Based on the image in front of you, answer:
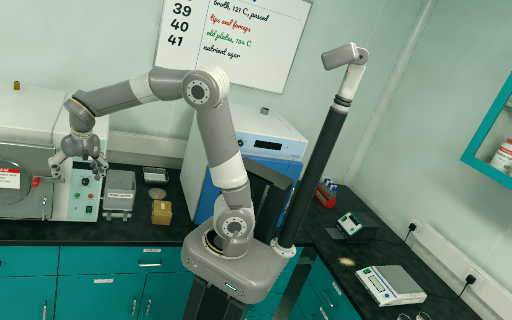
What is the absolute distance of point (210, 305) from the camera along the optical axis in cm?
130.6

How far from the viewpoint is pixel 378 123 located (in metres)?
2.571

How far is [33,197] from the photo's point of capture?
1.350 m

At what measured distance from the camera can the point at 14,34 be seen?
1.621 metres

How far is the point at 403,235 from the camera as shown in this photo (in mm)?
2264

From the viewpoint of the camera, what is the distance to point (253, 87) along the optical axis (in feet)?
6.999

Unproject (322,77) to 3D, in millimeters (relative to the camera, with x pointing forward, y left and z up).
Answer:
(2277, -442, 548)

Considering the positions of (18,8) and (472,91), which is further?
(472,91)

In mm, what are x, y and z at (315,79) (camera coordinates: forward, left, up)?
(2266, -394, 532)

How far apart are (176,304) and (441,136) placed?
5.964ft

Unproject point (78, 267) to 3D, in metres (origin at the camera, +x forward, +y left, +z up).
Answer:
(1.494, 0.774, -0.469)

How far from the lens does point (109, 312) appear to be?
1.675m

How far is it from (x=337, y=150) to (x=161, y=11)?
5.122ft

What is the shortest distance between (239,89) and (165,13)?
600 millimetres

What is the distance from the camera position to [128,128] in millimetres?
2011

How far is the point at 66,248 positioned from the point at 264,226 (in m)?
0.888

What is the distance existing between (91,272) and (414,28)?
7.932 ft

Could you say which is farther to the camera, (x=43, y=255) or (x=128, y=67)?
(x=128, y=67)

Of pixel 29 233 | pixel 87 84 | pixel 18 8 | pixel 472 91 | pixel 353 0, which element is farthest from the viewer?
pixel 353 0

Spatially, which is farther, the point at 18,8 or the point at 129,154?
the point at 129,154

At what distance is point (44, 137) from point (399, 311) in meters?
1.711

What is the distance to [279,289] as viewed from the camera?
2.027 m

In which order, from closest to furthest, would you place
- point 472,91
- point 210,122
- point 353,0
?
1. point 210,122
2. point 472,91
3. point 353,0
